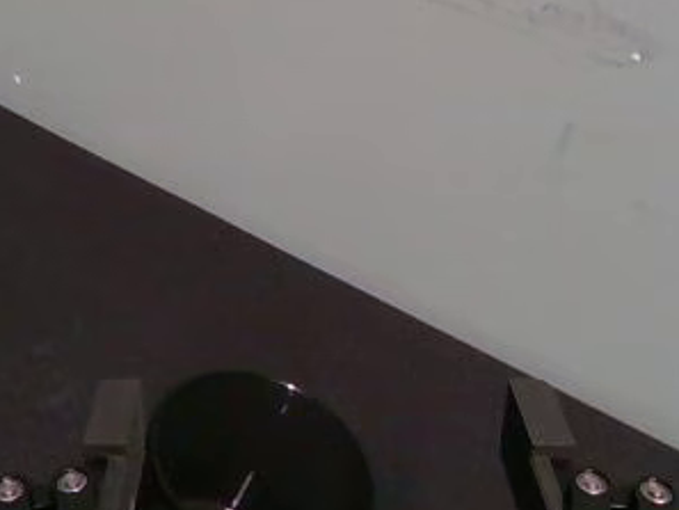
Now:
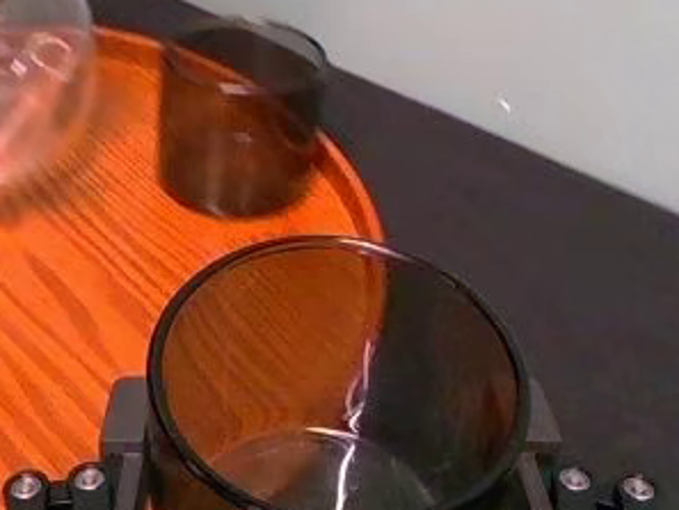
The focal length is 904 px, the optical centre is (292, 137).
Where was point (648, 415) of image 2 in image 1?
[80, 371]
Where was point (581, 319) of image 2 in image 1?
[42, 285]
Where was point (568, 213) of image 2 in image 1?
[57, 185]
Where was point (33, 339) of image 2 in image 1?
out of view
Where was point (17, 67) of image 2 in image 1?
out of view
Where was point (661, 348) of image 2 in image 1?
[111, 311]
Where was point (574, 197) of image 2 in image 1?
[68, 170]
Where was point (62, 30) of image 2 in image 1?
out of view
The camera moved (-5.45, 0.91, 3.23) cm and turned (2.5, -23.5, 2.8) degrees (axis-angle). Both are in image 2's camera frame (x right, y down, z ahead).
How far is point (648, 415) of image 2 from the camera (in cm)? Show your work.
In image 1: (80, 371)
Lens distortion: small
With the camera's turn undone = (80, 371) rotated by (-2.5, 23.5, -2.8) degrees = (469, 413)
Disparity in x = 469 - 648 = -179 px
Pixels from centre = 469 - 292 = 177 px
Depth = (focal length * move right - pixels from centre * move ahead) / disparity = (904 * (-5.45) - 177 * 3.23) / (-179) = (-4926.8 - 571.71) / (-179) = -5498.51 / (-179) = 30.7 cm
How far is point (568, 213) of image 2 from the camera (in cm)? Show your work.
In image 1: (57, 185)
Lens distortion: small
With the camera's turn undone = (57, 185) rotated by (-2.5, 23.5, -2.8) degrees = (437, 226)
Disparity in x = 437 - 568 = -131 px
Pixels from centre = 437 - 292 = 145 px
Depth = (focal length * move right - pixels from centre * move ahead) / disparity = (904 * (-5.45) - 145 * 3.23) / (-131) = (-4926.8 - 468.35) / (-131) = -5395.15 / (-131) = 41.2 cm
